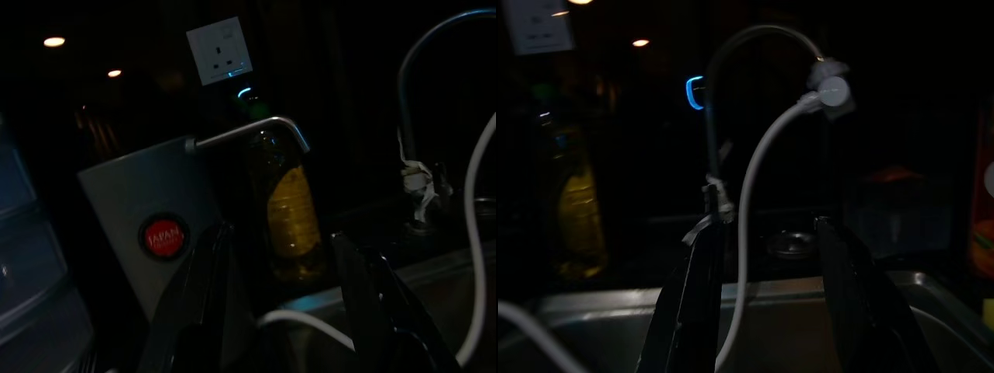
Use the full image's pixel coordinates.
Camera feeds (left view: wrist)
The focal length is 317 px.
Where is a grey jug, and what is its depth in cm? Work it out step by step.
Pixel: (146, 226)
Endpoints: (112, 247), (214, 196)
Span in the image = √((214 − 112)² + (247 − 196)²) = 114 px
True span ≈ 11.7 cm
Depth = focal length × true span ÷ span in the image = 317 × 11.7 ÷ 114 = 32.5 cm
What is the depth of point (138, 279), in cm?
33.0
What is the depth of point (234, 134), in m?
0.31
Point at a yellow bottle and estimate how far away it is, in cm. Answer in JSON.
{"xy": [288, 214], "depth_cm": 45.2}
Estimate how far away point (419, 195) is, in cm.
45.4
